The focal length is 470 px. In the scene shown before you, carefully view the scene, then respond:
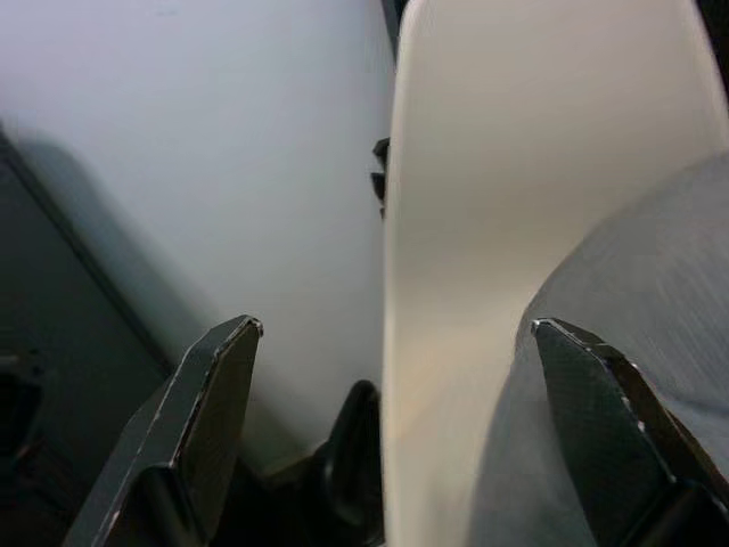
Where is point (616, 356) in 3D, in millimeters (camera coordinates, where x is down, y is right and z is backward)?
(15, 46, -85)

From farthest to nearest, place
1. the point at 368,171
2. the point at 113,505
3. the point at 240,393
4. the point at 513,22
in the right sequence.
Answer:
the point at 368,171 → the point at 513,22 → the point at 240,393 → the point at 113,505

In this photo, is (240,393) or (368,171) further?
(368,171)

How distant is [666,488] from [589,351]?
0.028 metres

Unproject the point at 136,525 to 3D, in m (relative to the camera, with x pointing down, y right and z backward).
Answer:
(0.034, -0.031, -0.062)

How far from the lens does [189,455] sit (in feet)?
0.227

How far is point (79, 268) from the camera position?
0.523m

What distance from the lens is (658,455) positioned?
2.67 inches

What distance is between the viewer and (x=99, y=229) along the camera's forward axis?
0.514 meters

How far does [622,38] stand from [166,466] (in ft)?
1.394

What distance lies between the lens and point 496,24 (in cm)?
37.0

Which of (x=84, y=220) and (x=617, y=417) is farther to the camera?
(x=84, y=220)

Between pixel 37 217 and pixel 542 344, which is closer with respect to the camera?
pixel 542 344

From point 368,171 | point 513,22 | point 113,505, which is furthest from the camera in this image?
point 368,171

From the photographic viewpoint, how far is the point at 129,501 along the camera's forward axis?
0.061 metres

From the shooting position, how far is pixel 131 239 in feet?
1.739

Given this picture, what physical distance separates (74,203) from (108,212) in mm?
33

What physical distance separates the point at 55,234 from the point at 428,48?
0.429 metres

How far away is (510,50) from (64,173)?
44.5cm

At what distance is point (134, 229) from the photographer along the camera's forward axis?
52.6cm

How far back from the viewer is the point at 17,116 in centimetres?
43.8

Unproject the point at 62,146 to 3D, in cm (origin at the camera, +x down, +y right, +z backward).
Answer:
(-12.6, -30.5, -46.0)

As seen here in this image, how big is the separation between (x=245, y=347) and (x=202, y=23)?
44.8cm
